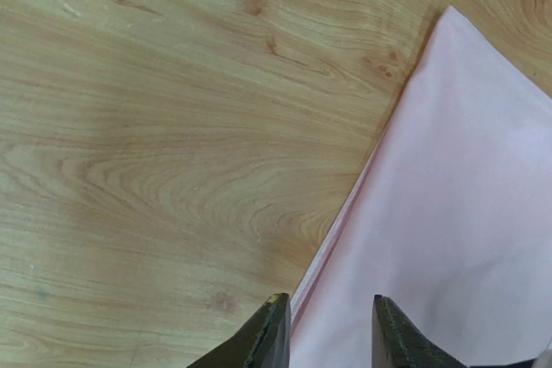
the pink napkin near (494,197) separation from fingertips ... 0.26 m
